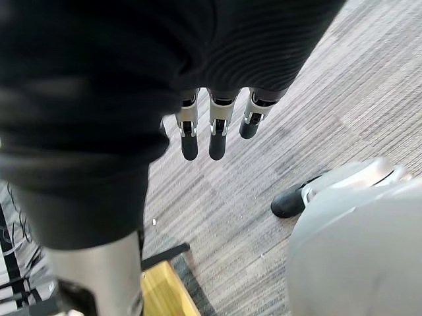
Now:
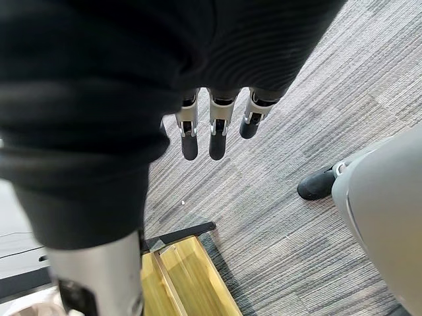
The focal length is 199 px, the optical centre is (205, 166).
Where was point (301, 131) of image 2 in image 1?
[273, 149]
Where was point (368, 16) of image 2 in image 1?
[332, 40]
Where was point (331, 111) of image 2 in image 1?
[300, 130]
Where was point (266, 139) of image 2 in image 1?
[239, 156]
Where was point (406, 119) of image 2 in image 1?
[368, 139]
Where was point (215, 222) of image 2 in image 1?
[189, 242]
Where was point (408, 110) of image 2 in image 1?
[370, 131]
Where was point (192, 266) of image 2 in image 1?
[163, 294]
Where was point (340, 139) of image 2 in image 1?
[309, 157]
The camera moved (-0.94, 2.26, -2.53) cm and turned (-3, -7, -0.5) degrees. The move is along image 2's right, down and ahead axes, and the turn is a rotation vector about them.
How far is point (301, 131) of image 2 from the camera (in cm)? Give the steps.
Same point in image 1: (273, 149)
Lens distortion: small
Corrected for the turn = (273, 149) rotated by (3, 7, 0.5) degrees = (302, 138)
Shift in y = 138 − 131 = 7 px, too small to triangulate
Depth by eye ≈ 57.0 cm
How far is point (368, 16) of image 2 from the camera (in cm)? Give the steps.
Same point in image 1: (332, 40)
Lens distortion: too large to triangulate
Depth by eye ≈ 50.2 cm
